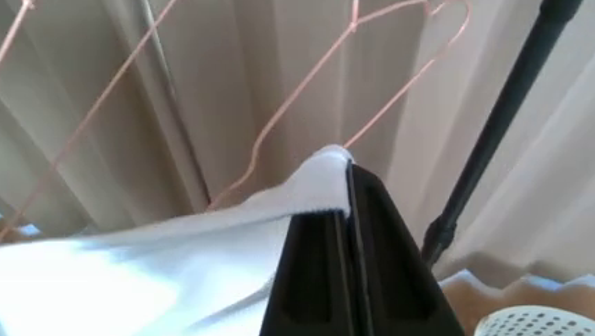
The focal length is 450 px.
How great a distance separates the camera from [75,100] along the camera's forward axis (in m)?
0.872

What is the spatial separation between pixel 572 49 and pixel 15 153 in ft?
3.845

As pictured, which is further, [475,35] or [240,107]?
[240,107]

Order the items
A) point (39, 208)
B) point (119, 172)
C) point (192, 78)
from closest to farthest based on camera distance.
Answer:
point (192, 78) < point (119, 172) < point (39, 208)

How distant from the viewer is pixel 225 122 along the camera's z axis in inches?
35.40

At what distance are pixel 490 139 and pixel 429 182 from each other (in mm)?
647

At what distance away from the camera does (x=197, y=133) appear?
88.5 cm

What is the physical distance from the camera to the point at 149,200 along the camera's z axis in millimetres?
1154

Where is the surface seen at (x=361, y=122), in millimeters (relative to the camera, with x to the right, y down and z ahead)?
(125, -86, 886)

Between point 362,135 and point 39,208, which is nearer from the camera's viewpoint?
point 362,135

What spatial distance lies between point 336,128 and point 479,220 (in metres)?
0.466

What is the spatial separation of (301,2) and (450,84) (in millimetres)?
289

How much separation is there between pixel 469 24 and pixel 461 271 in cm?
95.2

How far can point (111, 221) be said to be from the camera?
130.0 cm

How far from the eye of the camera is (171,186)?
45.37 inches

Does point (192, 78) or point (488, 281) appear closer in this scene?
point (192, 78)

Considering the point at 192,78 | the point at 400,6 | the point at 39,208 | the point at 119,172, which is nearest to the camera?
the point at 400,6

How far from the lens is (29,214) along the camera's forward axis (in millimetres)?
1307

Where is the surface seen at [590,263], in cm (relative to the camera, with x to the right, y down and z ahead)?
(83.6, 27.1, 124.9)

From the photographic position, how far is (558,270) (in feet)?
4.283

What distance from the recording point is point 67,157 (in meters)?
1.071

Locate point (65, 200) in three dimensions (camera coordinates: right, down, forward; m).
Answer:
(-0.633, 0.090, 1.237)

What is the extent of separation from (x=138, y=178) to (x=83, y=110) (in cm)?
23.4
